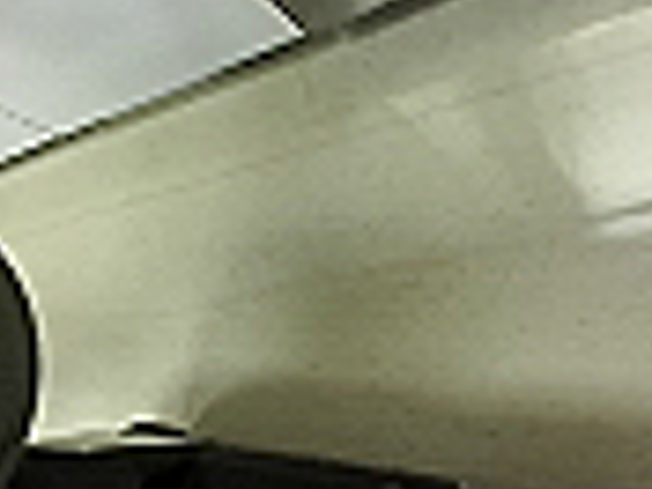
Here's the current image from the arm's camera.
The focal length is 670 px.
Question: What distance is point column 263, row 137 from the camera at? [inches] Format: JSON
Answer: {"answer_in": 37.4}

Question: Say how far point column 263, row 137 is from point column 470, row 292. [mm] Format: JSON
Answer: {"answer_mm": 381}

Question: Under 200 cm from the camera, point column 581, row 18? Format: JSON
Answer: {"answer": true}

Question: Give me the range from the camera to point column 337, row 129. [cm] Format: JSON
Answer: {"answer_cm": 88.5}

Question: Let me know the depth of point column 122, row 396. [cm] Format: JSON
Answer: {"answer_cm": 95.7}

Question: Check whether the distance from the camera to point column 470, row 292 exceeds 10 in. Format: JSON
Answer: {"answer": true}

